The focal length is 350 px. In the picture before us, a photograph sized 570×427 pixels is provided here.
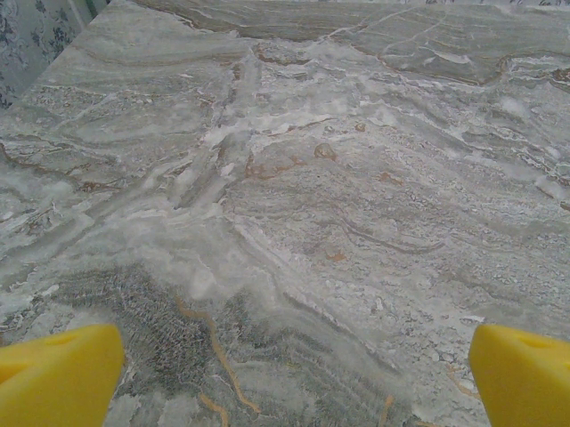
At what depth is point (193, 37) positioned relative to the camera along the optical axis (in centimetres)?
31.2

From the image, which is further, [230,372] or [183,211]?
[183,211]

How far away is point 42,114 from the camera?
0.248 m

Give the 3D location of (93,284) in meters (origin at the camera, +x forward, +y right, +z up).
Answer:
(0.166, -0.091, -0.034)

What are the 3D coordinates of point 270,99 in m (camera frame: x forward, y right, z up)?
(0.254, -0.009, 0.083)

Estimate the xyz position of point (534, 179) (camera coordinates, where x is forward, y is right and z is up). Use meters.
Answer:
(0.203, 0.148, 0.020)

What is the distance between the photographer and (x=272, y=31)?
0.317 m

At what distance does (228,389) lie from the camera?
138 mm

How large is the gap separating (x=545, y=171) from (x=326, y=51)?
186mm

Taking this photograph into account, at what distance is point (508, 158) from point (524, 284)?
8.8 centimetres

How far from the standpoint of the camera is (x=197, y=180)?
0.678 ft

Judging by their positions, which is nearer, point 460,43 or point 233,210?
point 233,210

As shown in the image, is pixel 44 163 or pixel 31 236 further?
pixel 44 163

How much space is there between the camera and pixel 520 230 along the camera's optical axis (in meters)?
0.182

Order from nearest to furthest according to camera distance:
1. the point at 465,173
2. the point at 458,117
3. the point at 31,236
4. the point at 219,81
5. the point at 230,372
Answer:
1. the point at 230,372
2. the point at 31,236
3. the point at 465,173
4. the point at 458,117
5. the point at 219,81

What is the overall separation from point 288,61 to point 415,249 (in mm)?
190

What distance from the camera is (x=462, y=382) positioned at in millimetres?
138

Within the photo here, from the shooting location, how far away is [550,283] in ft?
0.536

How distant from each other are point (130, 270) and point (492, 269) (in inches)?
6.94

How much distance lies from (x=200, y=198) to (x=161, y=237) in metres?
0.031

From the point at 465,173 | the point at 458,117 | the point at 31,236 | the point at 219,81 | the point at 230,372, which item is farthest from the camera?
the point at 219,81

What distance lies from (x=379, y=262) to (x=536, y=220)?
0.302ft

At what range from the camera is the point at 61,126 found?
0.239 meters
